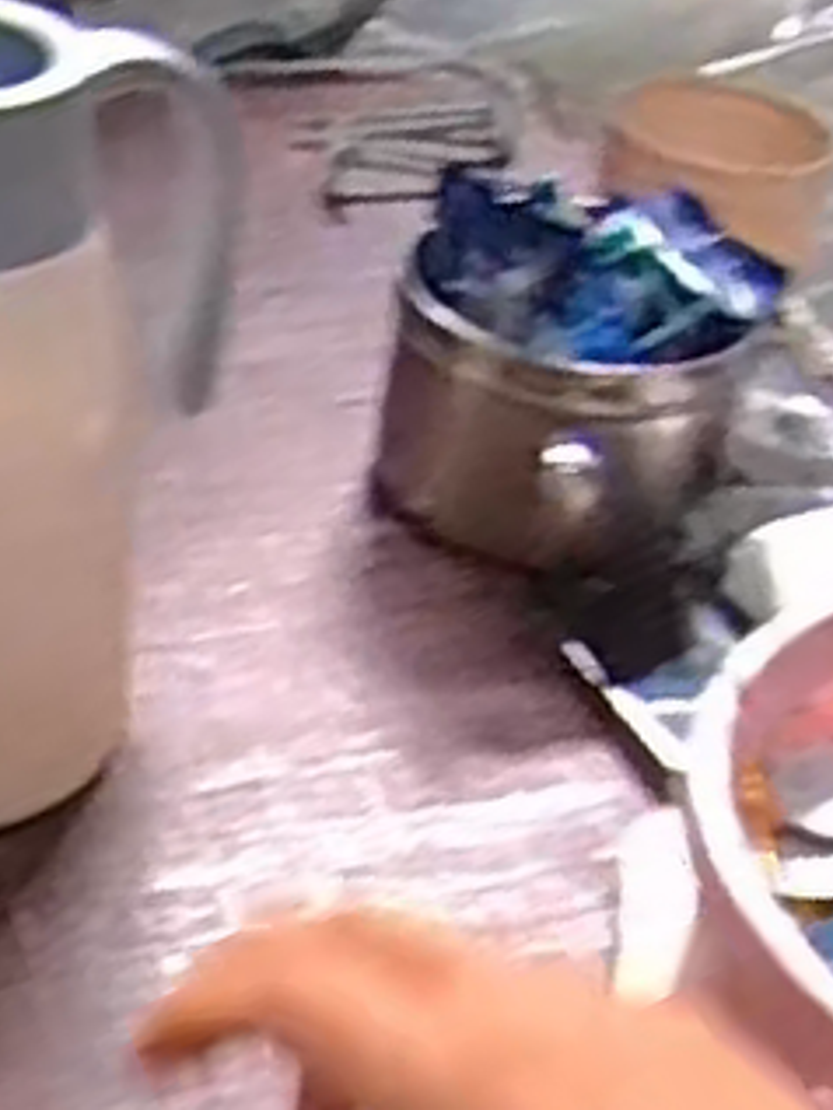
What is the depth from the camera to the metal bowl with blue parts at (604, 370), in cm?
80.5
